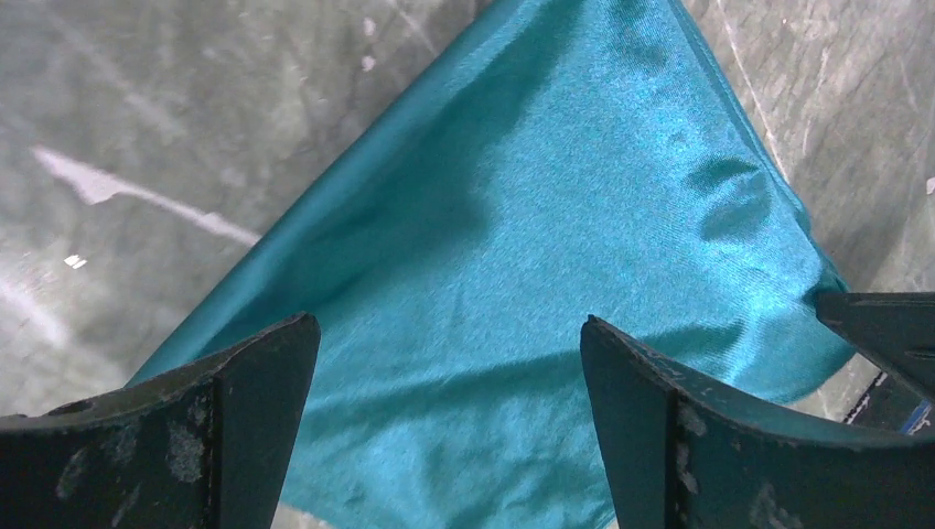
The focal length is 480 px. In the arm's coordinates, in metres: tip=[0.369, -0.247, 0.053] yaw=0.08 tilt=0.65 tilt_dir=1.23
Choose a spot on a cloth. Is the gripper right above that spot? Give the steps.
Cloth: pixel (556, 192)
Going straight down, the gripper lands at: (424, 288)
Gap right in the picture ≈ 0.054 m
Gap up in the picture ≈ 0.034 m
Picture right, in the arm's axes = (cos(yaw), sin(yaw)) = (cos(0.08), sin(0.08)) = (0.997, 0.080)
Picture up, in the arm's axes = (-sin(yaw), cos(yaw)) = (-0.080, 0.997)
Move = gap right · picture right + gap up · picture up = 0.054 · (0.997, 0.080) + 0.034 · (-0.080, 0.997) = (0.051, 0.038) m
Target = tip + move = (0.369, -0.247) + (0.051, 0.038) = (0.420, -0.209) m
Distance to move = √(0.051² + 0.038²) = 0.064 m
Lined up (within 0.02 m)? 0.064 ≥ 0.02, so no
